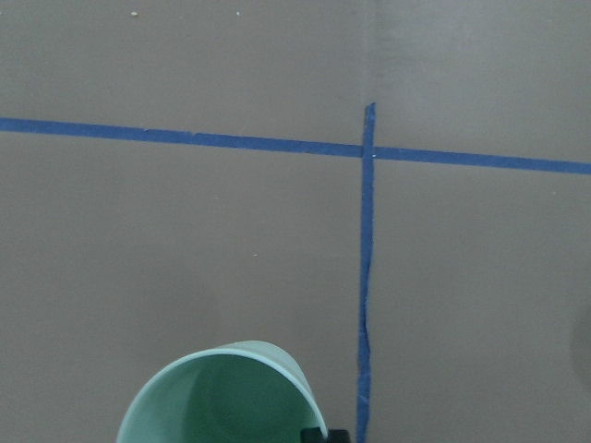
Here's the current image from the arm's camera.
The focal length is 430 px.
Input: distance the spot at pixel (188, 73) and the spot at pixel (70, 165)
Give it in cm.
Output: Roughly 10.9 cm in a straight line.
Input: Range to the spot at pixel (564, 158)? Give it in cm.
Output: Roughly 35.3 cm from the viewpoint.
Input: Measure the spot at pixel (242, 80) to the spot at pixel (190, 226), straight line. Give it in cm.
Output: About 11.9 cm.
Input: In the actual world, the spot at pixel (564, 158) is how far from the spot at pixel (293, 129)? Give it in cm.
Output: My estimate is 22.6 cm.
Input: Check whether the distance from the camera to the spot at pixel (70, 165) exceeds 73 cm. True or false?
Output: False
Input: Depth estimate for the spot at pixel (293, 129), please. Give it in cm.
Output: It's about 32.8 cm away.
